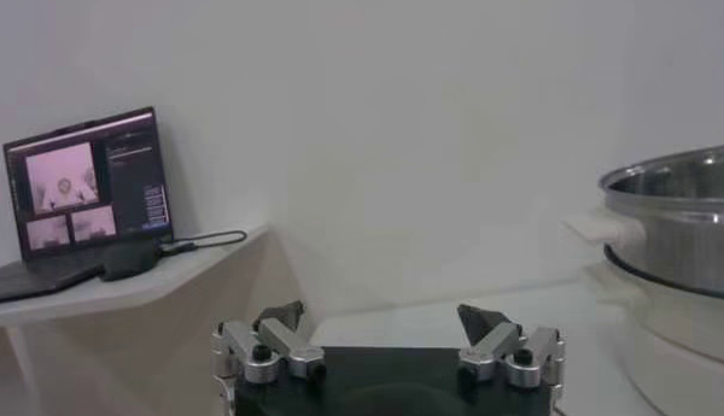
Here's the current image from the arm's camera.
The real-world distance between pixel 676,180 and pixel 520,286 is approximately 13.3 in.
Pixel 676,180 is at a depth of 18.0 in.
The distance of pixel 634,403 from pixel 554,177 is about 16.1 in.
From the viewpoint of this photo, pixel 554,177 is 27.6 in away.
